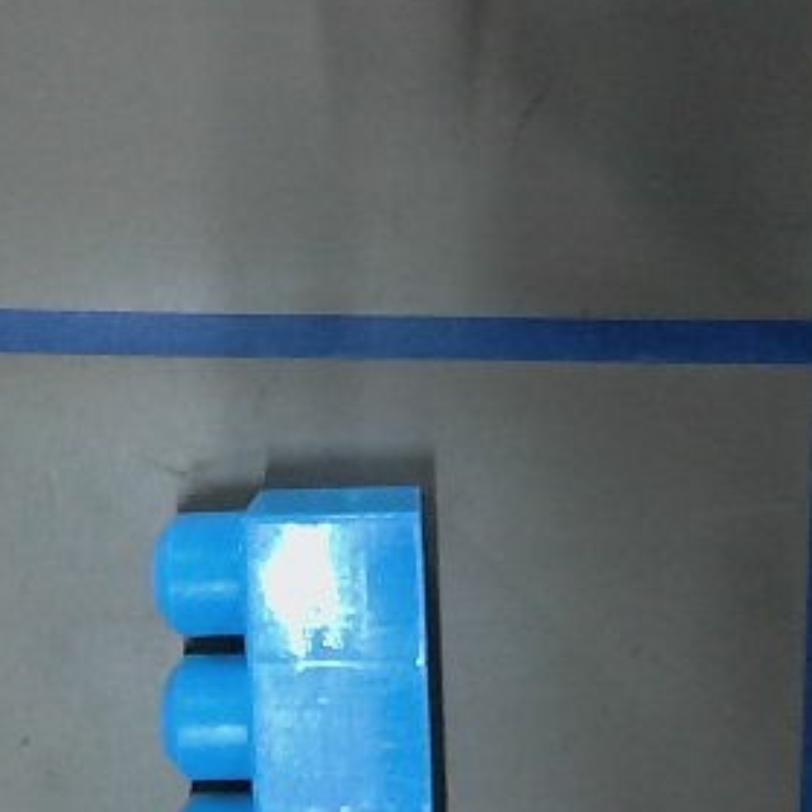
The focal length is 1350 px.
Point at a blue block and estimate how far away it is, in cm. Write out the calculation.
Location: (321, 746)
Edge pixels: (163, 724), (433, 714)
Span in the image = √((433 − 163)² + (724 − 714)²) = 270 px
True span ≈ 5.8 cm
Distance = focal length × true span ÷ span in the image = 1350 × 5.8 ÷ 270 = 29.0 cm
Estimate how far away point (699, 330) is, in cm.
30.3
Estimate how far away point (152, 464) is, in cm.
30.7
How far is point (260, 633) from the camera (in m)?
0.276
